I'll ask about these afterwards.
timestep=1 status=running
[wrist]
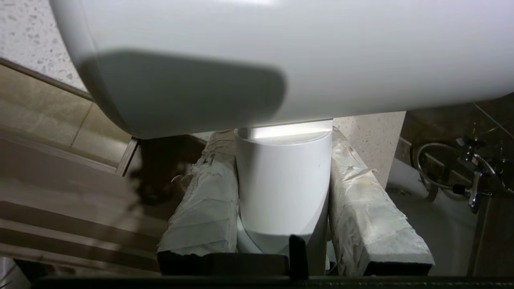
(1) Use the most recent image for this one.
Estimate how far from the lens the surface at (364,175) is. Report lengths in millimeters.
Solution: 106mm
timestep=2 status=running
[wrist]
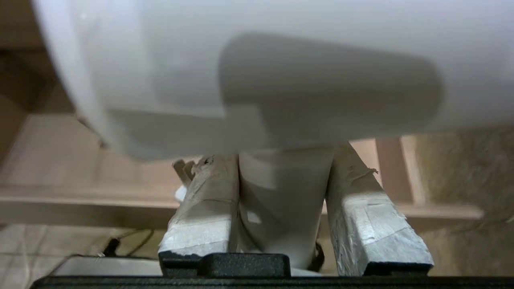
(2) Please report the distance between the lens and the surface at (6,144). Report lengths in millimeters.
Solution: 538mm
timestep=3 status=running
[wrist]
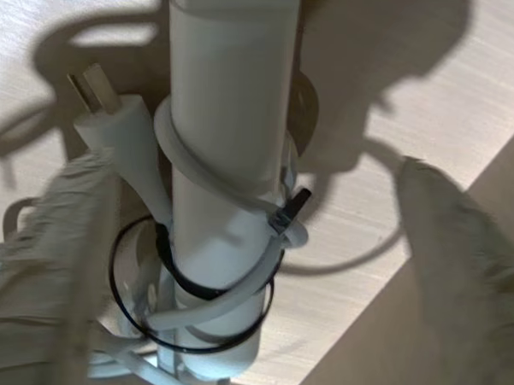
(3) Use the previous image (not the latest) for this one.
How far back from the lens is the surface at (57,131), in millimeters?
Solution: 582mm
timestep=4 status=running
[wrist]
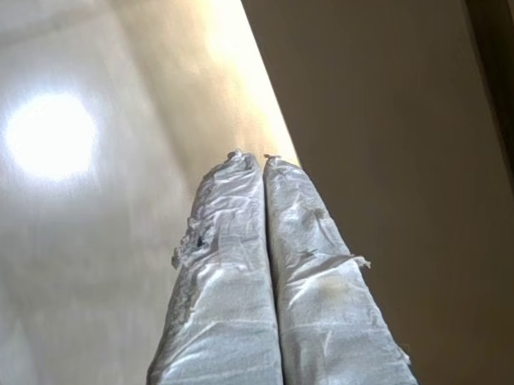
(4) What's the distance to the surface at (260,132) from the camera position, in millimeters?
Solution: 838mm
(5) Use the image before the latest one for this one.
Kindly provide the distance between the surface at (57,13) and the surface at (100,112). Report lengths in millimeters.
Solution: 35mm
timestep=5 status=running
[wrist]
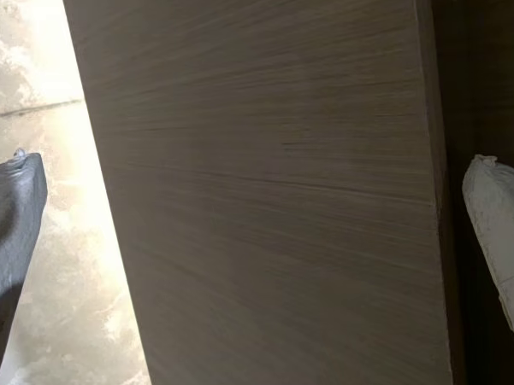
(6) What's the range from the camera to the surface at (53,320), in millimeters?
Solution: 547mm
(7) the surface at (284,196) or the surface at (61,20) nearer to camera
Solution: The surface at (284,196)
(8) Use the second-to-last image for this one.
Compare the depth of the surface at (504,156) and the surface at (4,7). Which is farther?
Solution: The surface at (4,7)
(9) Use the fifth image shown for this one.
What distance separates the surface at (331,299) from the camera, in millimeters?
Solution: 166mm
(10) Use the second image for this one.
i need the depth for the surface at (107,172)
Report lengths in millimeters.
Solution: 536mm
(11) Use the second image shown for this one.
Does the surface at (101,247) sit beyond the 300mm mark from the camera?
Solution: Yes
